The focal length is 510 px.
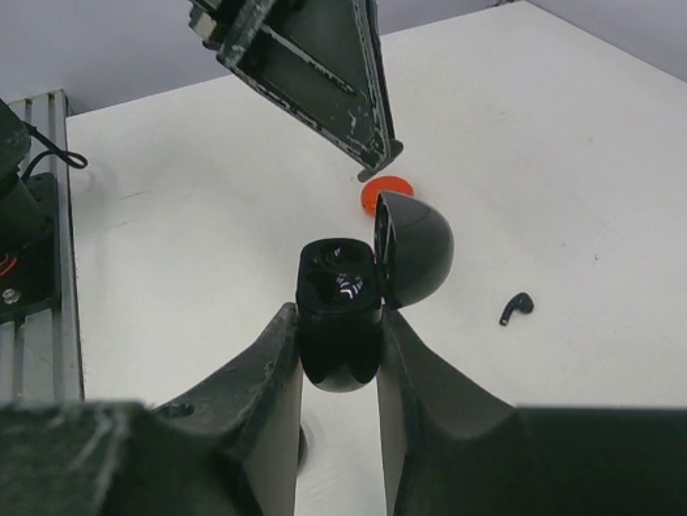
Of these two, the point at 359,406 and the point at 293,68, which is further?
the point at 359,406

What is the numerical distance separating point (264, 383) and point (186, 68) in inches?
29.92

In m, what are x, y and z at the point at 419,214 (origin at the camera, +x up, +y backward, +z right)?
(0.011, -0.131, 0.020)

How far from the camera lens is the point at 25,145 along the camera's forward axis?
43.0cm

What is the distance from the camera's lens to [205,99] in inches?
25.67

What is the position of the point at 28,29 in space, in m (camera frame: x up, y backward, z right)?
(0.291, -0.641, -0.401)

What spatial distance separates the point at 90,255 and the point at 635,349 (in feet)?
1.509

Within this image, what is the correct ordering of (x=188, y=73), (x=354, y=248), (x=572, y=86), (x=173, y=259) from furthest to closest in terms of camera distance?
(x=188, y=73), (x=572, y=86), (x=173, y=259), (x=354, y=248)

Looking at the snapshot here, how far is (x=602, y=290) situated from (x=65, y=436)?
426 mm

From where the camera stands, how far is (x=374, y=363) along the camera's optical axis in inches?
5.22

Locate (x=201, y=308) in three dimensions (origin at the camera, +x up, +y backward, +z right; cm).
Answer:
(-4.1, -41.4, -11.5)

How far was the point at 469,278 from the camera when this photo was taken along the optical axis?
415 mm

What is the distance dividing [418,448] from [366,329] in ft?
0.187

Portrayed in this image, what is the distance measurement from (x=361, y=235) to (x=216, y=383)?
0.374 meters

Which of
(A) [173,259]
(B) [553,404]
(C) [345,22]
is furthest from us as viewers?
(A) [173,259]

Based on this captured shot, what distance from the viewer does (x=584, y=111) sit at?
56.9 cm

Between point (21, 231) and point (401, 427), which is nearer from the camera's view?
point (401, 427)

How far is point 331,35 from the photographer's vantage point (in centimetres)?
21.6

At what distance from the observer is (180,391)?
0.364m

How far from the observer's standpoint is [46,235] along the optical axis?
0.480 m

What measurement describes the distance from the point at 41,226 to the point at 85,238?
0.041 meters

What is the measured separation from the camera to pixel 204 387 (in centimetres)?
8.8

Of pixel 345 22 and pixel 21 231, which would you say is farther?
pixel 21 231
